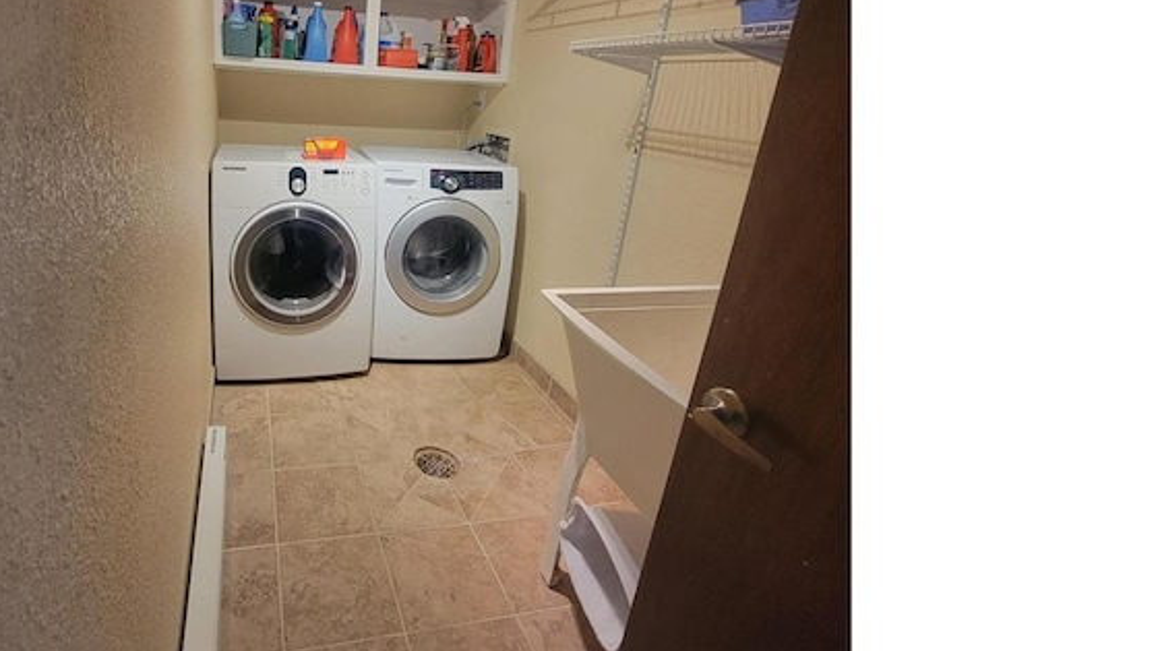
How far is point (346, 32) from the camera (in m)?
2.982
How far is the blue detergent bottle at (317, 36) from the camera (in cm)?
294.1
